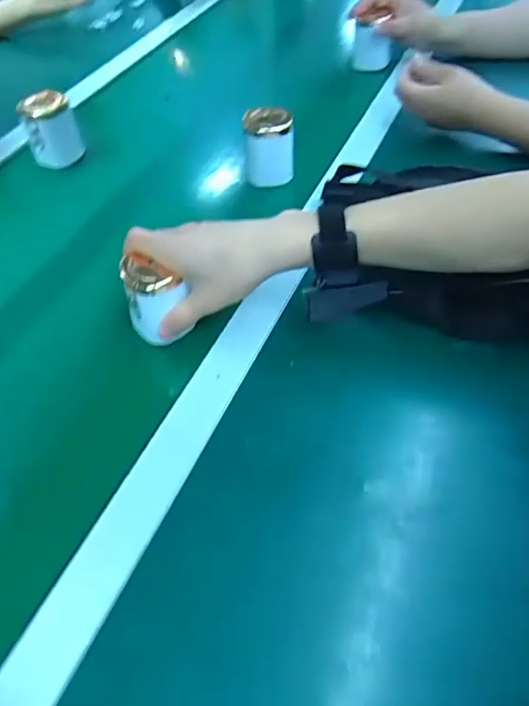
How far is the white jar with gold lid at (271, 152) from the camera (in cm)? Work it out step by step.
Endpoints: (268, 107), (267, 188)
Physical span ≈ 9.6 cm
Span in the image = √((268 − 267)² + (188 − 107)²) = 81 px
Focal length ≈ 540 px
Distance from the camera = focal length × physical span / span in the image = 540 × 9.6 / 81 = 64.0 cm
